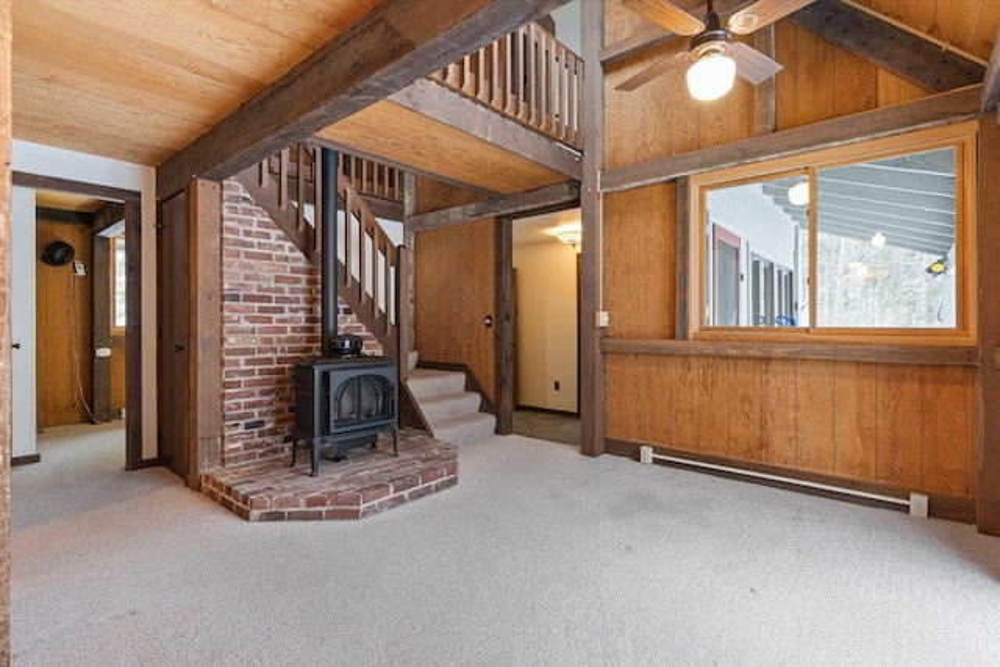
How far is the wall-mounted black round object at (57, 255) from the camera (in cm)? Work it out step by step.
Edges: (40, 256), (74, 256)
True size ≈ 38.4 cm
Apparent size = 74 - 40 = 34 px
Focal length ≈ 500 px
Depth = focal length · true size / apparent size = 500 · 38.4 / 34 = 564.7 cm
